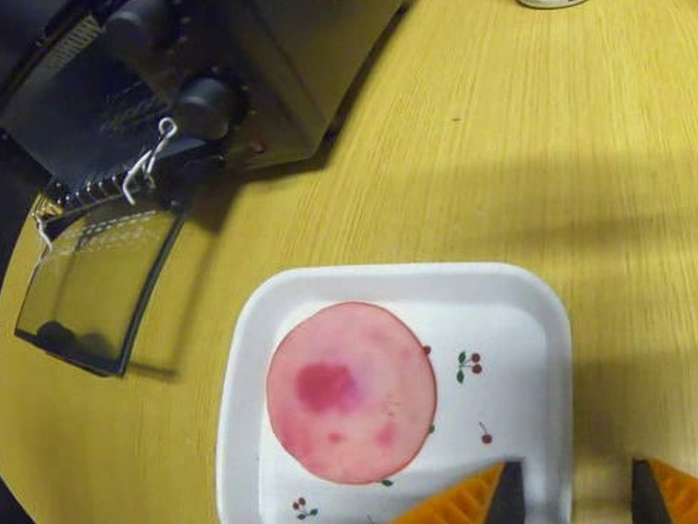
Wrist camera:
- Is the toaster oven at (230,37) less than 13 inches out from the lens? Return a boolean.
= true
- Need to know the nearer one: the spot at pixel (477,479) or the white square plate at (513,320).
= spot at pixel (477,479)
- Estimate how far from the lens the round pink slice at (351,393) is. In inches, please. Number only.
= 7.5
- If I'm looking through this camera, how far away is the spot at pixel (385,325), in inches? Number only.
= 7.8
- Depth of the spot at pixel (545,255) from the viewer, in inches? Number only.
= 6.9
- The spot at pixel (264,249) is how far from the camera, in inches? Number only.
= 10.8
